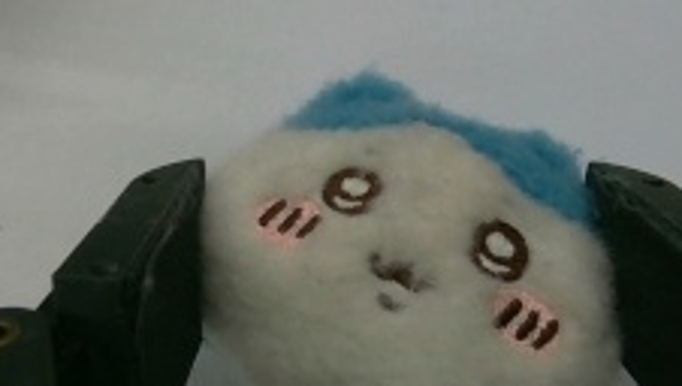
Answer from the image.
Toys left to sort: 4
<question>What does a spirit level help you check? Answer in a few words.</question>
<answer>Whether a surface is level</answer>
<question>Tell me how far into the scene the spot at pixel (333, 212) sits, measured from the camera. I need it in metres. Return JSON.</question>
<answer>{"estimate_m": 0.078}</answer>
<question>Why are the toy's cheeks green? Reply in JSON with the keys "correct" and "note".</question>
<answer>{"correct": false, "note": "The cheeks are pink with dark brown lines, not green."}</answer>
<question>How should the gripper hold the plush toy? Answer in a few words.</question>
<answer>Gently, without squashing it</answer>
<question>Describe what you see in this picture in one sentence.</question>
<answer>A fuzzy white plush toy with blue on top of its head and an embroidered face sits between two dark gripper fingers against a plain pale background.</answer>
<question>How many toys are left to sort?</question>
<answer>There are 4 toys left to sort.</answer>
